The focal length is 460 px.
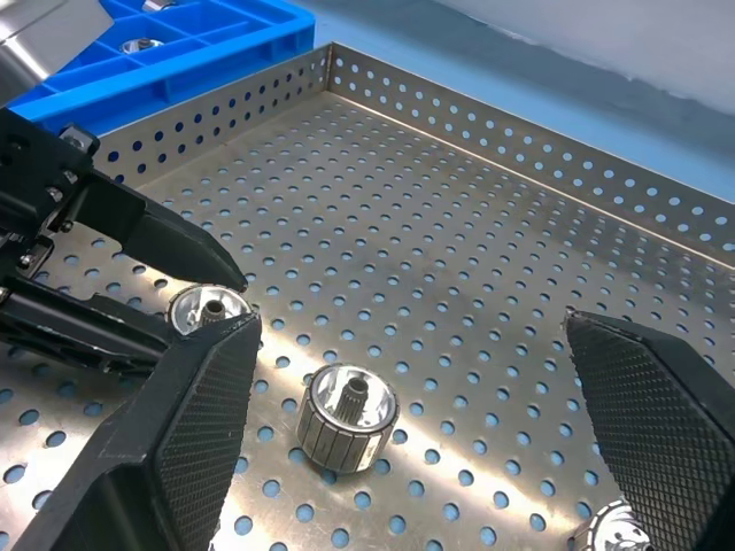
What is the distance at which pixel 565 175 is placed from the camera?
1.181 ft

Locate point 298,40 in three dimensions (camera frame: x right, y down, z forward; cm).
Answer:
(-6.1, -22.7, 44.0)

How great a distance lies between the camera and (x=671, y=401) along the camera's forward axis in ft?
0.225

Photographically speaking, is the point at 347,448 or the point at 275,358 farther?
the point at 275,358

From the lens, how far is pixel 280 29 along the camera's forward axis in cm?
41.9

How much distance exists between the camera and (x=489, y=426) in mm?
216

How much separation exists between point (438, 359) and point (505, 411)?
0.136 ft

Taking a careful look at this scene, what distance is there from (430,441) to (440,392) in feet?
0.089

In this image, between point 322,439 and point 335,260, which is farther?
point 335,260

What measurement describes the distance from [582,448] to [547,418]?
0.020 m

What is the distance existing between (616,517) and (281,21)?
1.552 ft

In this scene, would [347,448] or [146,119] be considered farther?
[146,119]

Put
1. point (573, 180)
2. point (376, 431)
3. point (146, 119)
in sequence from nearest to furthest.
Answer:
point (376, 431) < point (146, 119) < point (573, 180)

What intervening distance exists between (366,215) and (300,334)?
0.354 ft

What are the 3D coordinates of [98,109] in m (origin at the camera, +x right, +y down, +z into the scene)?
(-0.169, -0.106, 0.290)

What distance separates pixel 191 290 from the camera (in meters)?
0.191

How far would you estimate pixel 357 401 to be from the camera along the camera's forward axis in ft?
0.575

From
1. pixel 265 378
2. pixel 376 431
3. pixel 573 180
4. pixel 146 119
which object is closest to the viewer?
pixel 376 431

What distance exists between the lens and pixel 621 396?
0.081 meters

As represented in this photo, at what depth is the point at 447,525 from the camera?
181 millimetres

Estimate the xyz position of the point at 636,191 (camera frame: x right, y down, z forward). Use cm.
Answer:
(21.0, -6.2, 34.1)

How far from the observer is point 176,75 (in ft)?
1.079

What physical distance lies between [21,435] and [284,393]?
0.103m
